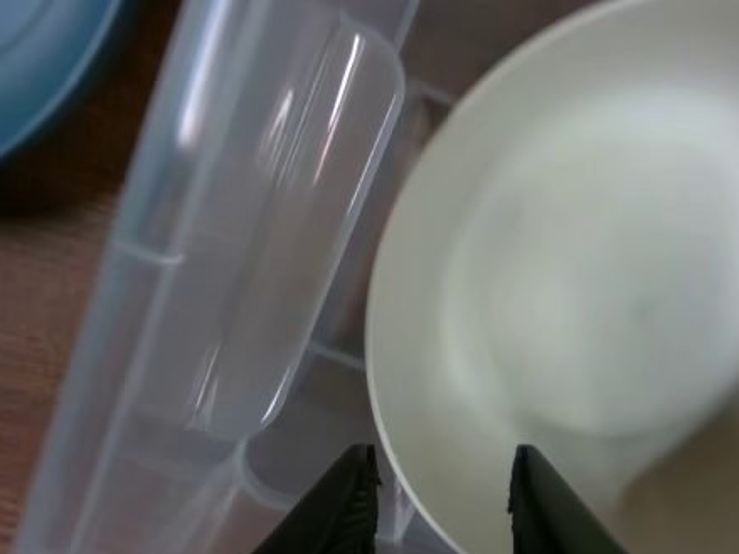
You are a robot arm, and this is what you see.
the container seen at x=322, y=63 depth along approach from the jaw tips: 0.136 meters
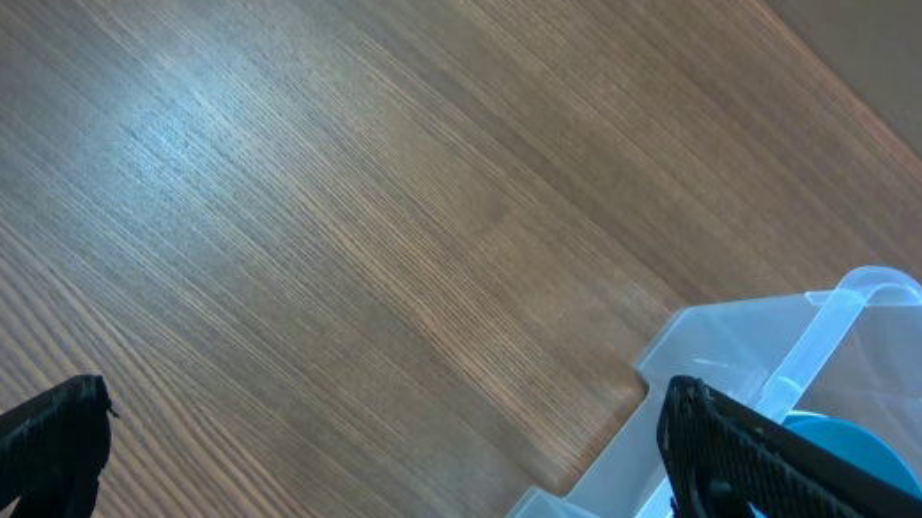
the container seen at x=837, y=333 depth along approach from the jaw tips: 0.137 meters
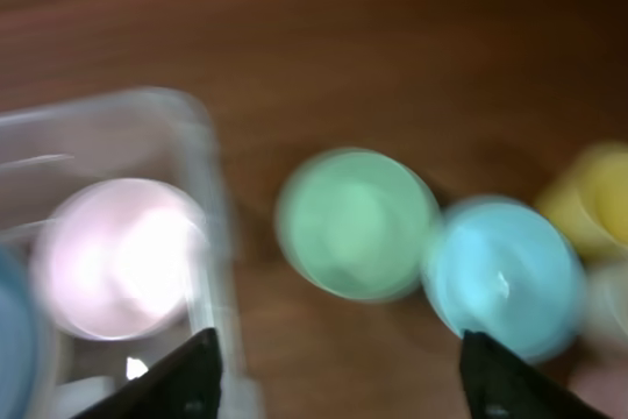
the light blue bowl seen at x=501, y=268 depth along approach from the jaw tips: 0.216 meters
